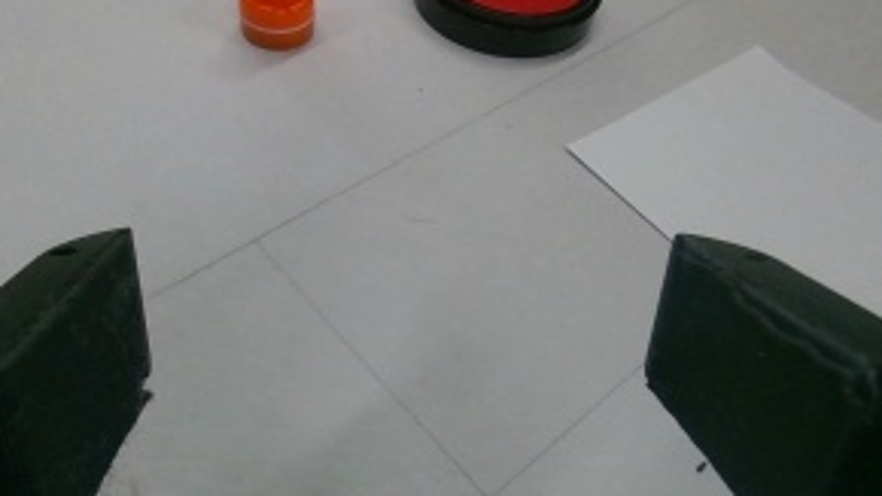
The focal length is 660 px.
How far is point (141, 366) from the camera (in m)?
0.10
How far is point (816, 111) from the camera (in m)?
0.23
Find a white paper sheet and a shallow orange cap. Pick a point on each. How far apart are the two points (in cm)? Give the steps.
White paper sheet: pixel (746, 162), depth ≈ 21.3 cm
Shallow orange cap: pixel (287, 7), depth ≈ 21.8 cm
Gap in the image plane ≈ 15.8 cm
Depth gap = 21.8 - 21.3 = 0.5 cm
Straight-line distance = sqrt(gap in the image plane^2 + depth gap^2) = sqrt(15.8^2 + 0.5^2) = 15.8 cm
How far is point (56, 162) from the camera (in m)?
0.19
